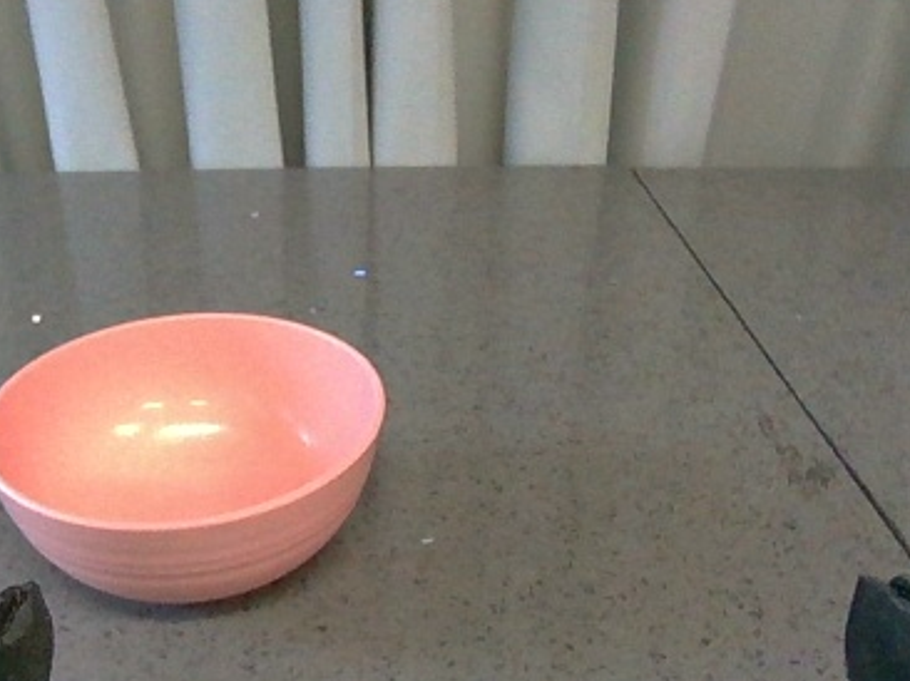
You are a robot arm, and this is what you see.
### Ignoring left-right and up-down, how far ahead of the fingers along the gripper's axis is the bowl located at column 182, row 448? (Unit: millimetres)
249

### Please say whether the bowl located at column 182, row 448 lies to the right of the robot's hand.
no

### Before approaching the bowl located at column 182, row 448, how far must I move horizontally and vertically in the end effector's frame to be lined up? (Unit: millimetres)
71 to the left, 148 down

